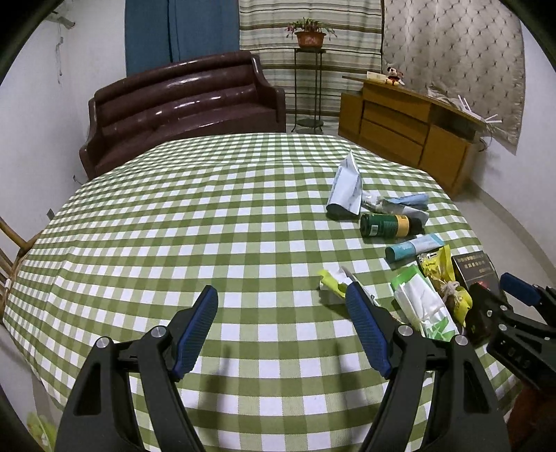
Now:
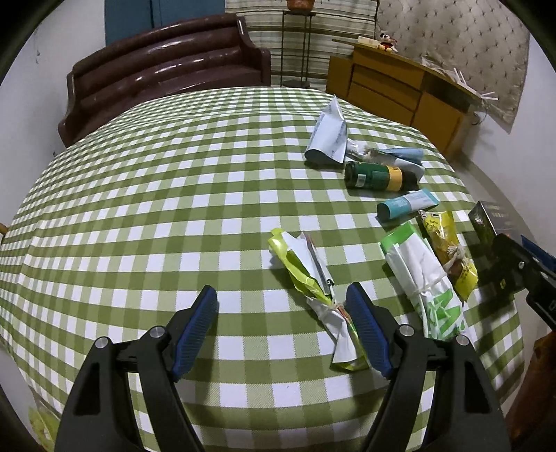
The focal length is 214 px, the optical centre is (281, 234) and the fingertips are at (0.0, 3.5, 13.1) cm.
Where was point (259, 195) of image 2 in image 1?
[289, 244]
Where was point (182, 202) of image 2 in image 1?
[223, 248]
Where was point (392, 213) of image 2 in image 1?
[396, 255]
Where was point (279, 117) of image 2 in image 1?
[301, 169]
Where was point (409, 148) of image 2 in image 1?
[416, 194]
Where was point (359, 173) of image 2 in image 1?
[372, 224]
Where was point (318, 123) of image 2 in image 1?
[336, 178]
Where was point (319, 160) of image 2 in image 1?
[339, 212]
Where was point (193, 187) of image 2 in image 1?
[230, 235]
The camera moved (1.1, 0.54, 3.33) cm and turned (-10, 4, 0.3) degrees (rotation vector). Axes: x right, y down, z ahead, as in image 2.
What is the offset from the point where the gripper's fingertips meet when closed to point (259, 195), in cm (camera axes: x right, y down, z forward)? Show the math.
In image 1: (289, 244)
Lens distortion: small
Corrected for the turn = (289, 244) rotated by (10, -4, -0.3) degrees = (274, 206)
Parallax in x = 274 - 259 = 15 px
Pixels from centre = 274 - 281 = -7 px
Depth = (focal length × move right - pixels from centre × move ahead) / parallax = (214 × 1.1 - (-7) × 3.33) / 15 = (235.4 - (-23.31)) / 15 = 258.71 / 15 = 17.2 cm
Right of the camera = (x - centre x) × depth / focal length = (259 - 281) × 17.2 / 214 = -1.8 cm
Down from the camera = (y - centre y) × depth / focal length = (195 - 234) × 17.2 / 214 = -3.1 cm
From the fingertips = (right, down, depth) - fingertips = (-1.8, -3.1, 17.2) - (0.0, 3.5, 13.1) = (-1.8, -6.6, 4.1) cm
Between the fingers? no
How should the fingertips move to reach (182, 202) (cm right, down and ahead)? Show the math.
In image 1: (223, 248)
Lens distortion: too large to triangulate
Estimated depth ≈ 16.2 cm
Right of the camera ≈ -8.1 cm
Down from the camera ≈ -2.6 cm
From the fingertips = (right, down, depth) - fingertips = (-8.1, -2.6, 16.2) - (0.0, 3.5, 13.1) = (-8.1, -6.1, 3.1) cm
Between the fingers? no
